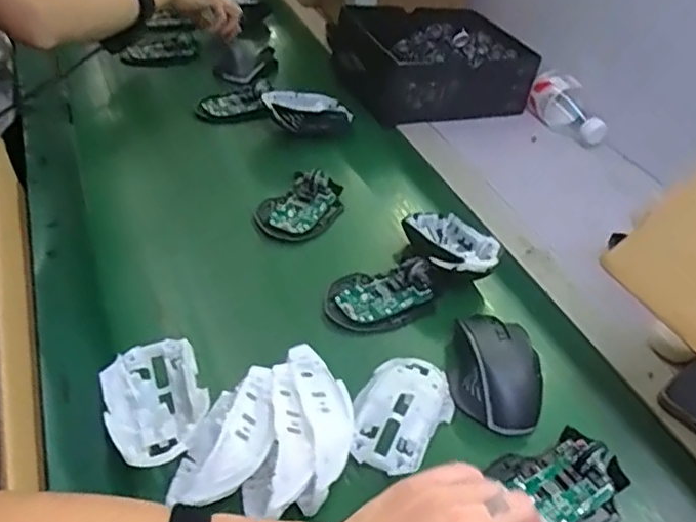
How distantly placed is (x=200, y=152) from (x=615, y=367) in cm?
52.3

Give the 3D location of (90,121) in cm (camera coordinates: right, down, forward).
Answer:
(-33.1, -18.0, 84.5)

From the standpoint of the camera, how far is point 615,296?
0.630 meters

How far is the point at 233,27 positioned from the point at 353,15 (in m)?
0.174

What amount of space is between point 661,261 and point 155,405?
36.1cm

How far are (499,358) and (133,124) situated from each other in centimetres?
60.0

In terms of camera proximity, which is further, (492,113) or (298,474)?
(492,113)

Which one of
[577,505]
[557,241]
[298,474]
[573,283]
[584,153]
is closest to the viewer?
[298,474]

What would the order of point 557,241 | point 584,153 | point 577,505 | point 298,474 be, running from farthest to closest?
point 584,153, point 557,241, point 577,505, point 298,474

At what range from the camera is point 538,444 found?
0.498 meters

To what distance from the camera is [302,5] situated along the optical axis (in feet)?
3.650

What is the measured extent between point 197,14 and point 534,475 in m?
0.816

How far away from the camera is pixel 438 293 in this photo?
607 millimetres

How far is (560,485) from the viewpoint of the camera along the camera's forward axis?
1.507ft

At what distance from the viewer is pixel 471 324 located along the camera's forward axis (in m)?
0.542

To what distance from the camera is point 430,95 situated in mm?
847

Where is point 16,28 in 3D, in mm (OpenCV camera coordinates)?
(-475, -334, 942)

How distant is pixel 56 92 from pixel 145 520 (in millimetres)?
657

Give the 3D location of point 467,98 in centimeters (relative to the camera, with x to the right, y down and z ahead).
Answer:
(16.0, -21.6, 87.4)

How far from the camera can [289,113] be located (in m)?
0.790

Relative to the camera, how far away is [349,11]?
914mm

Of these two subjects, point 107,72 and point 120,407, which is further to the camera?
point 107,72
